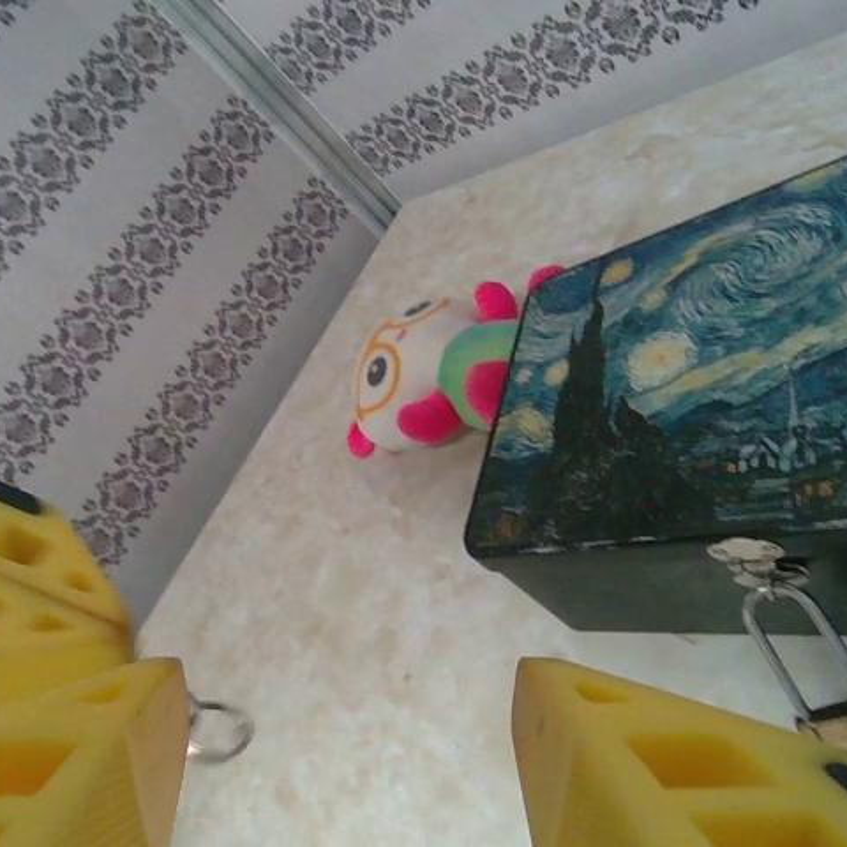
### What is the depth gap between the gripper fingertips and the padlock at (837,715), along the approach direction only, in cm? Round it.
10 cm

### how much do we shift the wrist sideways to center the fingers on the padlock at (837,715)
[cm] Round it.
Right 17 cm

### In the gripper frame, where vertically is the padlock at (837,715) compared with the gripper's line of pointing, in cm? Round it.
Down 12 cm

